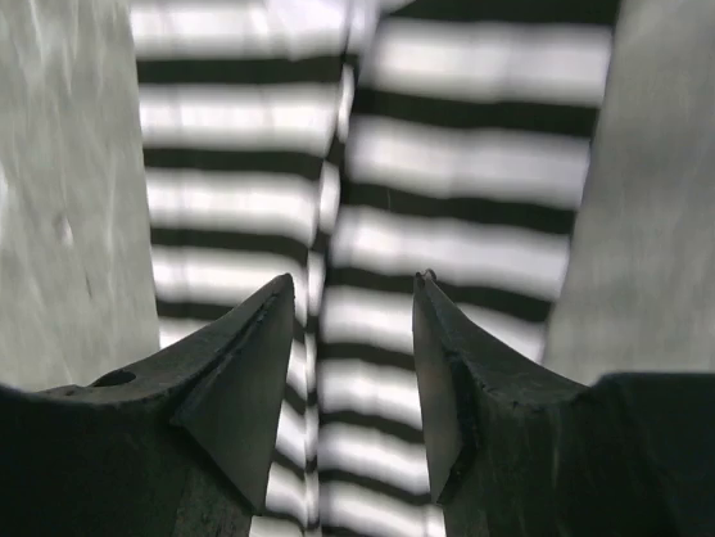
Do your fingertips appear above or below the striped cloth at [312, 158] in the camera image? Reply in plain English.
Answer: In the camera image, the fingertips are below the striped cloth at [312, 158].
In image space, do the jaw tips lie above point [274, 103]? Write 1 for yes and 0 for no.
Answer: 0.
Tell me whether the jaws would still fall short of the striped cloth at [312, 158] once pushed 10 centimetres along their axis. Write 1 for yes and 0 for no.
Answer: 0
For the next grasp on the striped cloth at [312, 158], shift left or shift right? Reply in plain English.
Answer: The striped cloth at [312, 158] lies to the gripper's left.
